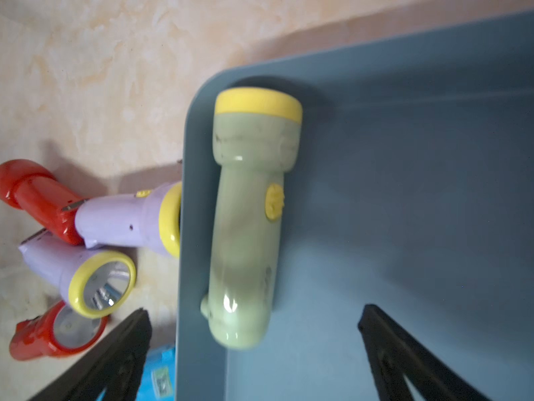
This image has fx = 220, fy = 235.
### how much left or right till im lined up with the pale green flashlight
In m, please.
left 0.005

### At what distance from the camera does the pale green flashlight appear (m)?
0.109

